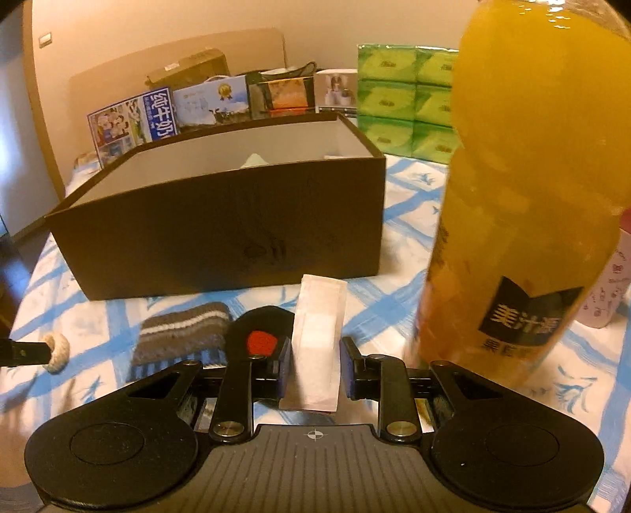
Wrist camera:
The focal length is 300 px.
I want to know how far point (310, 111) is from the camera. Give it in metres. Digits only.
0.716

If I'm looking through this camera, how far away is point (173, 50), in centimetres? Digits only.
114.7

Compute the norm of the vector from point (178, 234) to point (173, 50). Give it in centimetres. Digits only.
164.5

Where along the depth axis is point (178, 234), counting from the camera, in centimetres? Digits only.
23.4

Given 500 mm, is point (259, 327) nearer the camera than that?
Yes

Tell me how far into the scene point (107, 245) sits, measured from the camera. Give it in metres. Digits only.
0.232

